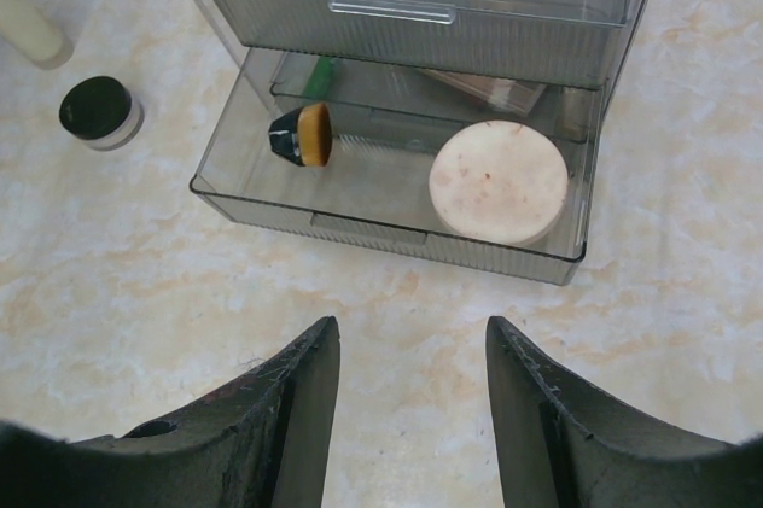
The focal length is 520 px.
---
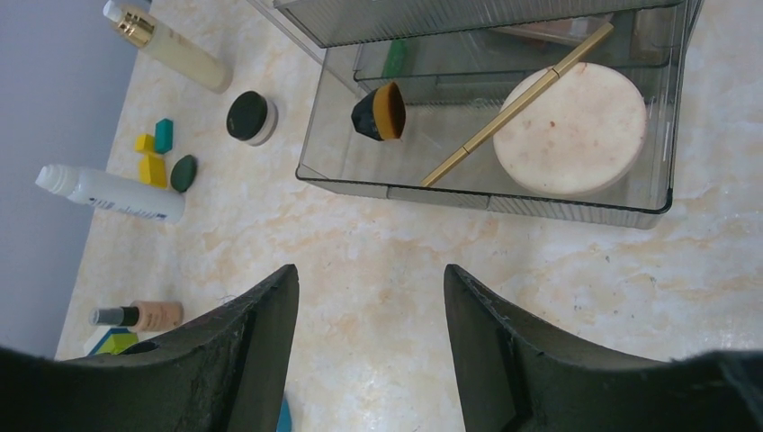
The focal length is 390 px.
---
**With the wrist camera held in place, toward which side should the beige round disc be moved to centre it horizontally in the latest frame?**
left

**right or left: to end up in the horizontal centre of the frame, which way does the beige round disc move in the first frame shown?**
left

